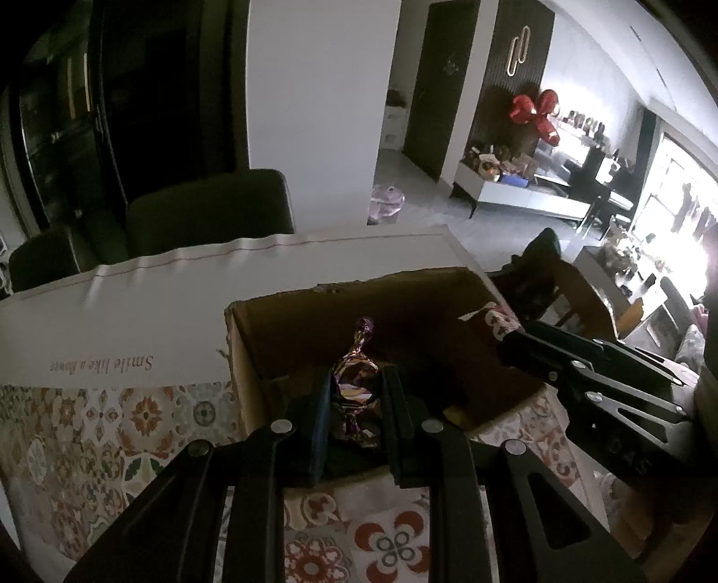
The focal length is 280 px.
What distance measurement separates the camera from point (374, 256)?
498mm

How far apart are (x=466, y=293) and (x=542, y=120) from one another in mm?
2505

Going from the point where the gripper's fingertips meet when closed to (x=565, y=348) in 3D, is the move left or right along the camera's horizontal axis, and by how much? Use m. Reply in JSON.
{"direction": "right", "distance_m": 0.118}

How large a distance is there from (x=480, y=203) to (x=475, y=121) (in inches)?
29.31

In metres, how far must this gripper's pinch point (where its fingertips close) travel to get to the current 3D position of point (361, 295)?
0.12

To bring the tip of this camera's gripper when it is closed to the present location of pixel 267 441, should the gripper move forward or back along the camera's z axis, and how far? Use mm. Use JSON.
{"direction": "back", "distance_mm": 57}

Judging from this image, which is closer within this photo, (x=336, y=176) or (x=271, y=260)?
(x=271, y=260)

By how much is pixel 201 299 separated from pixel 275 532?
41.9cm

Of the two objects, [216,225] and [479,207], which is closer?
[216,225]

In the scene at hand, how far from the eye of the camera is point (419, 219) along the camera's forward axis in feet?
6.60

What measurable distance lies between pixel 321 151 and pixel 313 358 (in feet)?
3.62

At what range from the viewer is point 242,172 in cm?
47.4

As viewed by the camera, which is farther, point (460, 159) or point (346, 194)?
point (460, 159)

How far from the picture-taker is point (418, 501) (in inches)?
9.56

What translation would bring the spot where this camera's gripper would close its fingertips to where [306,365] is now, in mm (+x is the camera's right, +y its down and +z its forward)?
(-55, 33, 173)

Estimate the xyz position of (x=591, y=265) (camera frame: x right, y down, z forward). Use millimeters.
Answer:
(1577, -268, 1337)

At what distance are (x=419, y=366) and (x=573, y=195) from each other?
3.45 m

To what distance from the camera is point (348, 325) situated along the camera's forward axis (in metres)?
0.27

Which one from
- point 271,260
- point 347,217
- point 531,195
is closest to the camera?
point 271,260

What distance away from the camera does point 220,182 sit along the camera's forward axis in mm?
456

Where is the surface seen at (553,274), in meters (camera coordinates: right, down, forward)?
(0.447, -0.069, 0.507)

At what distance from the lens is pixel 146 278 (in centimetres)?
40.8

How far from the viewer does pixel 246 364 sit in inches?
8.55

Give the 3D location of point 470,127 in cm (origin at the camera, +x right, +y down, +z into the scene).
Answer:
(96.6, -150.6, 184.1)

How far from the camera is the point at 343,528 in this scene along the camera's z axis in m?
0.22

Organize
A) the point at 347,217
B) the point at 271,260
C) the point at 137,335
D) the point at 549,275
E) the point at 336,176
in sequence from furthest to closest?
the point at 347,217 → the point at 336,176 → the point at 549,275 → the point at 271,260 → the point at 137,335

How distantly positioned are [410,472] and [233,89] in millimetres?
1228
